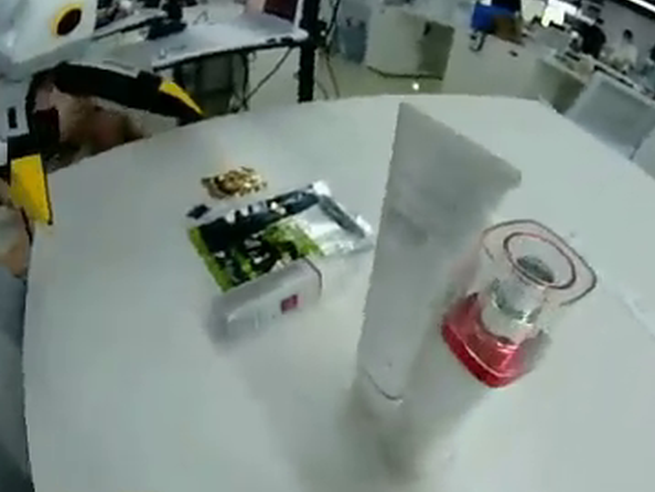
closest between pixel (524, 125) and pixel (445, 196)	pixel (445, 196)
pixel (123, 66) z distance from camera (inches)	10.6
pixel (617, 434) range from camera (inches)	8.7
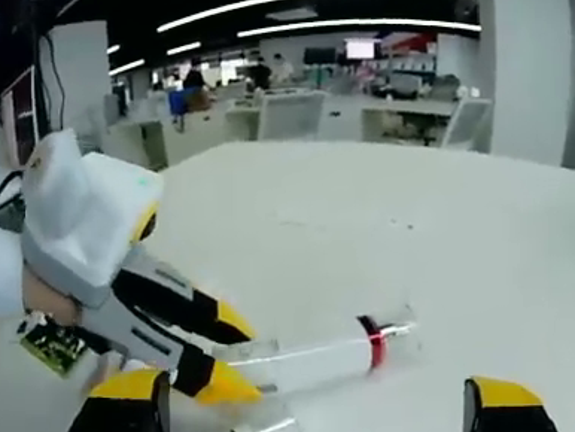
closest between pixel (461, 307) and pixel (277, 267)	pixel (461, 307)
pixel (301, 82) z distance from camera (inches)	207.7
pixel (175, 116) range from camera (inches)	110.7
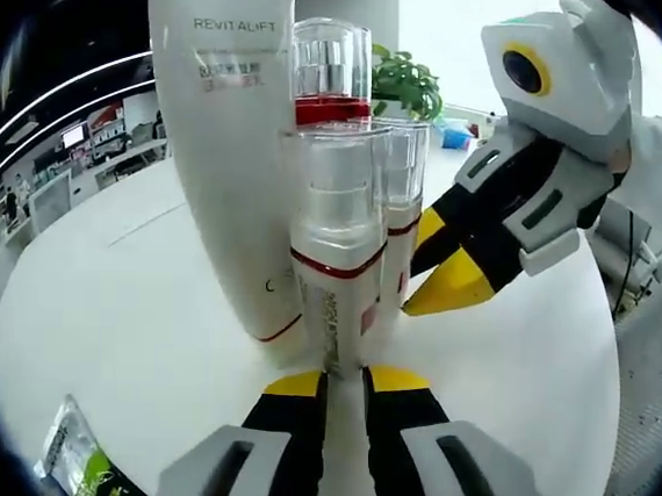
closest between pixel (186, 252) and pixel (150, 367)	pixel (150, 367)
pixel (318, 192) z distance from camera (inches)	2.6
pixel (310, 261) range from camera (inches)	3.0
